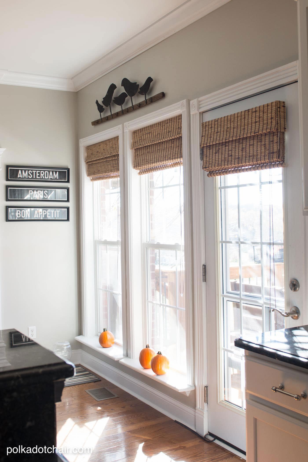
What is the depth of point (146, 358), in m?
3.096
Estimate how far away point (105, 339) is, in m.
3.689
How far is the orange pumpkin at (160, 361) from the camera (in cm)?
291.6
